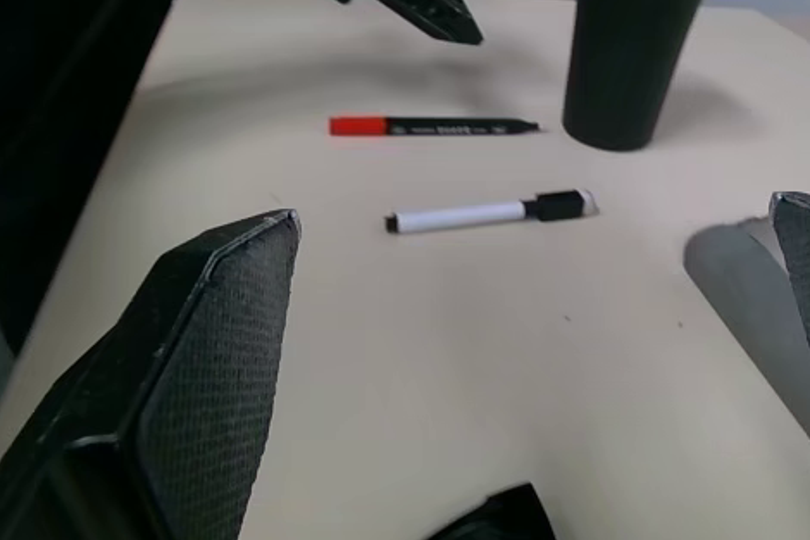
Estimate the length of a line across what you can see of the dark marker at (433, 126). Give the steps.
Real span: about 13.0 cm
Edge pixels: (330, 126), (538, 126)
Span in pixels = 538 - 330 = 208 px
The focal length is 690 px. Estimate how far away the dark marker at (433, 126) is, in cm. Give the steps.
Depth = focal length * real span / span in pixels = 690 * 13.0 / 208 = 43.1 cm
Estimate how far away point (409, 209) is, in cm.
35.0
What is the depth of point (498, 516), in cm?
19.1
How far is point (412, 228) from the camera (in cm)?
33.2
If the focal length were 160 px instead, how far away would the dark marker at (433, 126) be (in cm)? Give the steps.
Depth = focal length * real span / span in pixels = 160 * 13.0 / 208 = 10.0 cm
